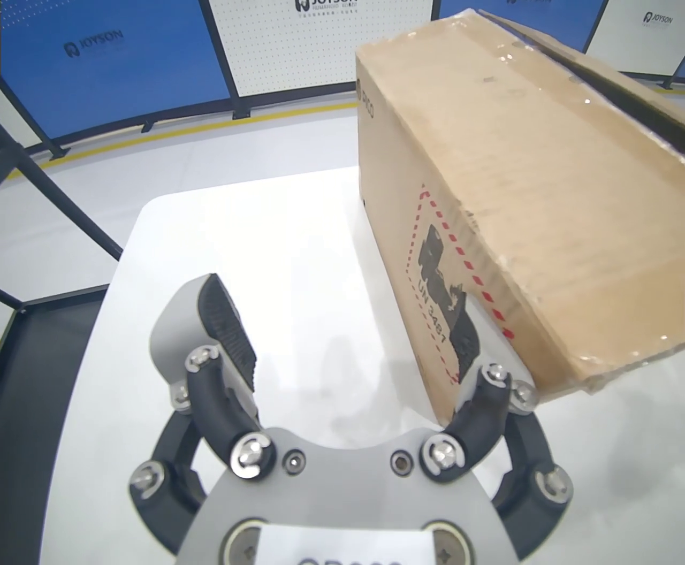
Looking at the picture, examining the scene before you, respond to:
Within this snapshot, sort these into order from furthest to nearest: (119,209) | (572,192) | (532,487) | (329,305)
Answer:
1. (119,209)
2. (329,305)
3. (572,192)
4. (532,487)

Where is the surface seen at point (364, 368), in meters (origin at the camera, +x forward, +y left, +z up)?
(0.233, -0.015, -0.080)

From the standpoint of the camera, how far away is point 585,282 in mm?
78

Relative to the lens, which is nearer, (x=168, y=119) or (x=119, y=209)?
(x=119, y=209)

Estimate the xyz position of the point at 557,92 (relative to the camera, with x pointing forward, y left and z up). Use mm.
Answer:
(122, -109, 98)

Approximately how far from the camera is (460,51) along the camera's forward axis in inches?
6.40

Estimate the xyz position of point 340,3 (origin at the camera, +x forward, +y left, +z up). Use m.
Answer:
(1.506, 0.056, 1.774)

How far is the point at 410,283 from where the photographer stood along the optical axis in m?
0.203

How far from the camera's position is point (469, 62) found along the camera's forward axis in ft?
0.502

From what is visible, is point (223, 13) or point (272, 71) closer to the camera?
point (223, 13)

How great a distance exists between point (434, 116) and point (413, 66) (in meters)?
0.066

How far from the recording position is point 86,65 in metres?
1.421

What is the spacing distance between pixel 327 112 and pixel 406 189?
2102 millimetres

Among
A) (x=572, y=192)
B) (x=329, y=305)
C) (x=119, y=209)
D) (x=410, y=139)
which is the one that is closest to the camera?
(x=572, y=192)

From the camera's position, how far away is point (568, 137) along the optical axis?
10.6 centimetres

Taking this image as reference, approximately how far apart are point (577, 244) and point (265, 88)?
2334 millimetres

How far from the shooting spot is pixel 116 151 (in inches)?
67.33

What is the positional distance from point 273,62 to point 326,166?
95.1cm

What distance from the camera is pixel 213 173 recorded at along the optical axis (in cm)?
150.5

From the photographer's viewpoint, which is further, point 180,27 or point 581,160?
point 180,27

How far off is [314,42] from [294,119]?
0.502 m

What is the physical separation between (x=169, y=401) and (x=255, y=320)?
0.103 meters

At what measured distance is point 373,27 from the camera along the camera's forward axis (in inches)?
64.95
